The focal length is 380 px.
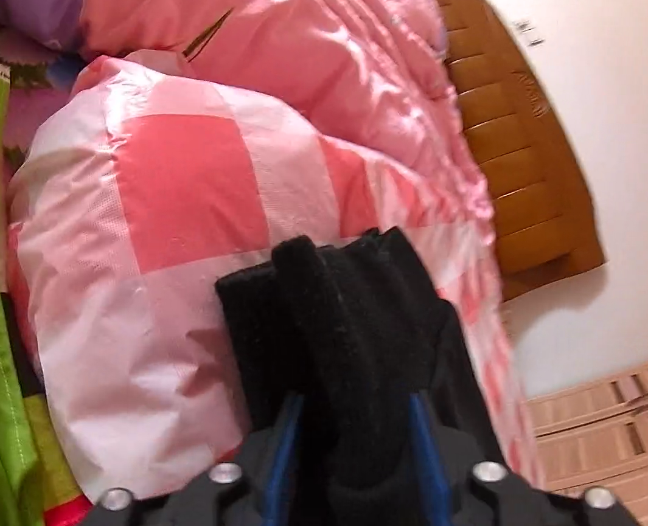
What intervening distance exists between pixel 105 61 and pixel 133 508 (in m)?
0.17

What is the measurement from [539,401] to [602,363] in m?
0.41

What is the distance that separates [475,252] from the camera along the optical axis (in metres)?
0.49

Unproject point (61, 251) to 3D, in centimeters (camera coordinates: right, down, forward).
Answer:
(-8.2, -0.7, 9.7)

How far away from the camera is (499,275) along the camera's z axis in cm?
158.7

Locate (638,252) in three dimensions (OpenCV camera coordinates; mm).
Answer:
(1564, -114, 1406)

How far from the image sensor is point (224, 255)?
0.12 metres

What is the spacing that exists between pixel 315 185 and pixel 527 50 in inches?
80.13

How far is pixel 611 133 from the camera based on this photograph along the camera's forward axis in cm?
140.2

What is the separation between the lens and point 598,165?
146.3 centimetres

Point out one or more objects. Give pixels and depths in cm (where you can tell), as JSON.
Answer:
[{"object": "pink duvet", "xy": [270, 20], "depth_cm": 27.3}, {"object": "pink checked quilt", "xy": [167, 227], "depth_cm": 10.9}, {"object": "black pants", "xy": [361, 348]}, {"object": "wooden headboard", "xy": [519, 154], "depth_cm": 152.8}]

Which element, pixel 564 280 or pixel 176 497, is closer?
pixel 176 497

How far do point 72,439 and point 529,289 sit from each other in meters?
1.88

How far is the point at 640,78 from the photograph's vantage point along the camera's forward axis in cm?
126.1

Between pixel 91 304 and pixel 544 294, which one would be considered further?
pixel 544 294

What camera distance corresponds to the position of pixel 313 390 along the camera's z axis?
0.11 meters

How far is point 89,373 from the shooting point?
0.09 meters

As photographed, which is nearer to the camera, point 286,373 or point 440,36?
point 286,373
